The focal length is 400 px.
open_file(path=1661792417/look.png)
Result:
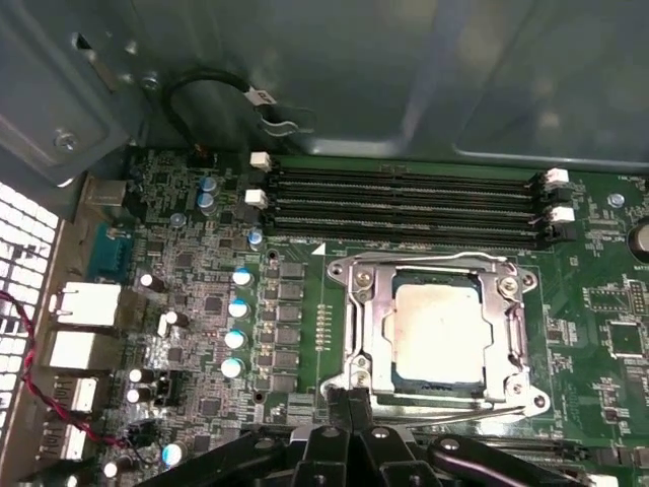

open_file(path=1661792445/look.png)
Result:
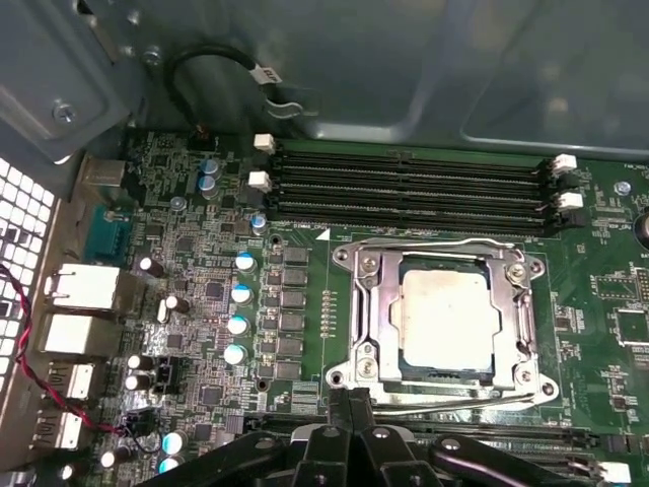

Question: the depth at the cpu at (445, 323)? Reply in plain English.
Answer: Around 18.0 centimeters.

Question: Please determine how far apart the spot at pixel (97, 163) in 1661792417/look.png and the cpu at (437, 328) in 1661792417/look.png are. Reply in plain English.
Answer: Close to 17.7 centimeters.

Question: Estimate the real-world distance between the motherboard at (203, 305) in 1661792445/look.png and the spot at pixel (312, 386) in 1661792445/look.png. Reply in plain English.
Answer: I'd say 6.3 centimeters.

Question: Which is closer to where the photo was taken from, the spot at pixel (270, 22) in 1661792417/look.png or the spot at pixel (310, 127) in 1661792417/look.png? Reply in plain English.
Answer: Closer: the spot at pixel (270, 22) in 1661792417/look.png

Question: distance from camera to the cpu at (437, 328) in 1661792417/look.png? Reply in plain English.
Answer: The cpu at (437, 328) in 1661792417/look.png sits about 18.5 centimeters away.

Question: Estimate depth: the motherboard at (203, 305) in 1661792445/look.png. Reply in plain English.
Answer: 18.7 centimeters from the camera.

